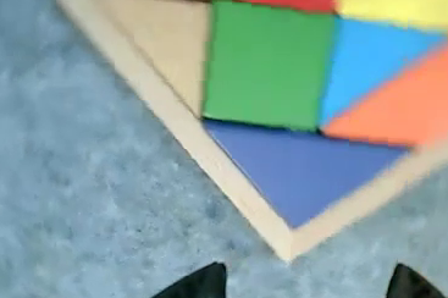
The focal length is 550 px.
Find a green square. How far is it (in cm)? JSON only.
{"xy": [269, 53], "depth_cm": 16.2}
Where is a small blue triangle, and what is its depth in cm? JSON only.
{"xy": [371, 53], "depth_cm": 16.2}
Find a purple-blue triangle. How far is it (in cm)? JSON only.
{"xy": [302, 171], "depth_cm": 18.1}
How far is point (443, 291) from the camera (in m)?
0.204
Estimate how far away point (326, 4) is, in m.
0.157
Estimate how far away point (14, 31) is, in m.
0.169
